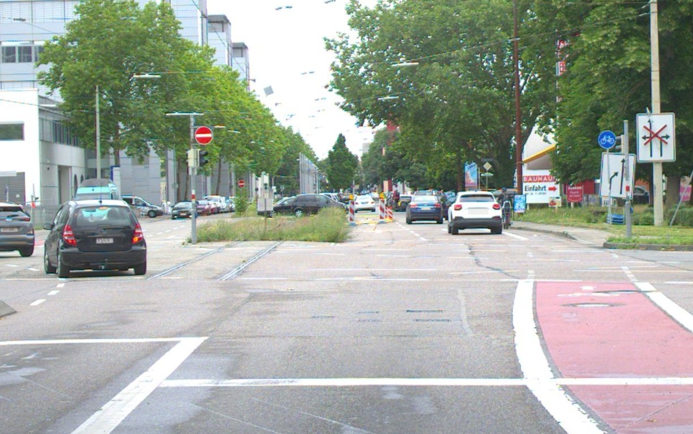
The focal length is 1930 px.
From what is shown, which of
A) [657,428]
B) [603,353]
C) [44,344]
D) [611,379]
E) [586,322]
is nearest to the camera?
[657,428]

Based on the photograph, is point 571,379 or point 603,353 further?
point 603,353

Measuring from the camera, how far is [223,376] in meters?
16.5

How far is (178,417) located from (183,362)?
171 inches

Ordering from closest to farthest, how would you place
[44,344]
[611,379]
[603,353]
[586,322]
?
[611,379] → [603,353] → [44,344] → [586,322]

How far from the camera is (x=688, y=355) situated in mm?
18161

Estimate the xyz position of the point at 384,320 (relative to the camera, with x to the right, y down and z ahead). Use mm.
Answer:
(476, 1282, 24028)

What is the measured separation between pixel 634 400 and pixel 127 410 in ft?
12.4

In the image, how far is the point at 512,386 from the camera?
15453 millimetres

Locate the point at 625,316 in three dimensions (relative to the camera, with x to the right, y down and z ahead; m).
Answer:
(3.49, 1.23, 23.98)

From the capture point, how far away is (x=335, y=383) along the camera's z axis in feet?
51.8

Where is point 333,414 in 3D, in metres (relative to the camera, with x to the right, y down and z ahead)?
(-0.09, 1.39, 13.62)

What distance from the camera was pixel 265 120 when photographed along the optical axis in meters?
64.3

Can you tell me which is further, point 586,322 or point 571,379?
point 586,322

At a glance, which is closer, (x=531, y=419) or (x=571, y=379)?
(x=531, y=419)

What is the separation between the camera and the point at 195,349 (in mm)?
19239

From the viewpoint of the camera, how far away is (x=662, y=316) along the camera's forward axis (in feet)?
78.0

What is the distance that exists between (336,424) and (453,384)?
284 centimetres

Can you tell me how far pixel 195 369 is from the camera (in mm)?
17118

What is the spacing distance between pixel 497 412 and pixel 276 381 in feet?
8.98

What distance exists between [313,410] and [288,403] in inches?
15.7

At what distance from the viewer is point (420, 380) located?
1596cm

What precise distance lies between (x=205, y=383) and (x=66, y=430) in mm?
2963
